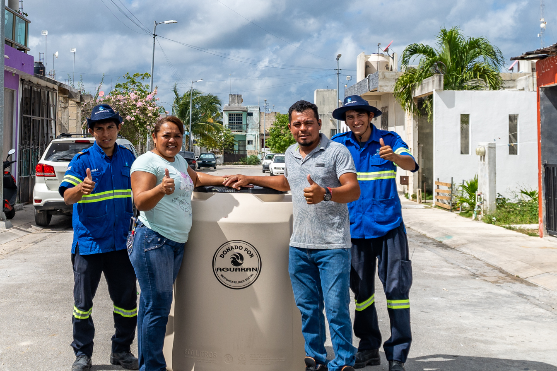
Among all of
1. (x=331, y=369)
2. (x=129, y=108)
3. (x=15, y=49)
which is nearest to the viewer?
(x=331, y=369)

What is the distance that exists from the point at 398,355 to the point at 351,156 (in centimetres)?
139

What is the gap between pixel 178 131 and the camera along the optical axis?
3958 millimetres

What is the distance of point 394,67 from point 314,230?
26.8 metres

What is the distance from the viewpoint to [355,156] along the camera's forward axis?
4395 mm

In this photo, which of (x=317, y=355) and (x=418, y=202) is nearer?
(x=317, y=355)

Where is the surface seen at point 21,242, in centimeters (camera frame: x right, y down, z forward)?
(-436, 96, 1016)

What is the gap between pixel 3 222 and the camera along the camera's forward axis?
36.9 ft

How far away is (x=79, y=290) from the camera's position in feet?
13.4

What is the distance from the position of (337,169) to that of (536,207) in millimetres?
12339

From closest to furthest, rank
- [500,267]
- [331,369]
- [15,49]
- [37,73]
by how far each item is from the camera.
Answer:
1. [331,369]
2. [500,267]
3. [15,49]
4. [37,73]

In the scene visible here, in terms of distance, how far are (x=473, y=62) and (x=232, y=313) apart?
18312 mm

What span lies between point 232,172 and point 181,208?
3992 cm

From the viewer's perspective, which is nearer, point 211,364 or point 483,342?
point 211,364

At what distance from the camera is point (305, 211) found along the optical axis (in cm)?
379

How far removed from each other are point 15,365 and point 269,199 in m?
2.15

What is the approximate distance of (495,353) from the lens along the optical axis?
15.9ft

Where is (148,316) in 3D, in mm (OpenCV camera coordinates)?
(-819, 822, 3801)

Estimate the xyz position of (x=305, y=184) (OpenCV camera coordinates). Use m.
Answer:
(0.17, -0.01, 3.85)

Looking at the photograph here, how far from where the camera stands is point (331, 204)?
149 inches

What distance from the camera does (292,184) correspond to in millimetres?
3920

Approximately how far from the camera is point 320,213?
3768 mm

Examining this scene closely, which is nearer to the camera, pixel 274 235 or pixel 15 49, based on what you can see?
pixel 274 235
